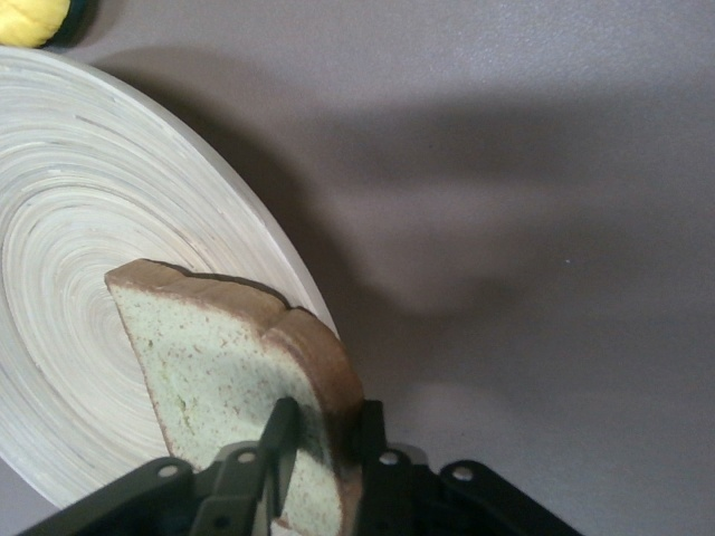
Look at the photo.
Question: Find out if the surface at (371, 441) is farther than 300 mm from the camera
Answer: No

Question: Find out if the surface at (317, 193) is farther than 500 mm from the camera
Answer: No

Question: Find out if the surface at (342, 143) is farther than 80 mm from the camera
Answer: Yes

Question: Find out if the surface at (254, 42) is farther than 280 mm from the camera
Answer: No

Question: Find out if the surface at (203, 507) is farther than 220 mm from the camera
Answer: No

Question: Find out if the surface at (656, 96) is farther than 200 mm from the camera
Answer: No

